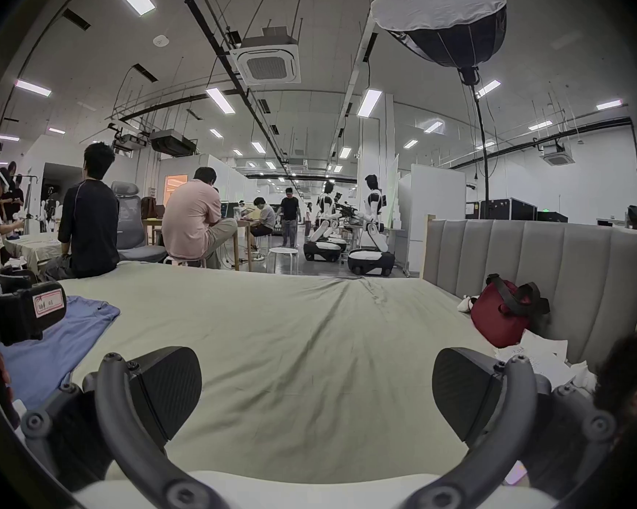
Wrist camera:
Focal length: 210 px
distance from camera to the spot at pixel column 334, row 355: 0.432 m.
Euclidean distance the spot at pixel column 247, row 180 to the spot at pixel column 262, row 374: 8.015 m.
camera depth of the spot at pixel column 423, row 386: 0.319 m.
the spot at pixel column 234, row 315 camera distance: 0.579 m.
the spot at pixel column 262, row 374 range from camera: 0.351 m.
farther object (the spot at pixel column 416, row 215 | the spot at pixel column 247, row 180): The spot at pixel column 247, row 180.
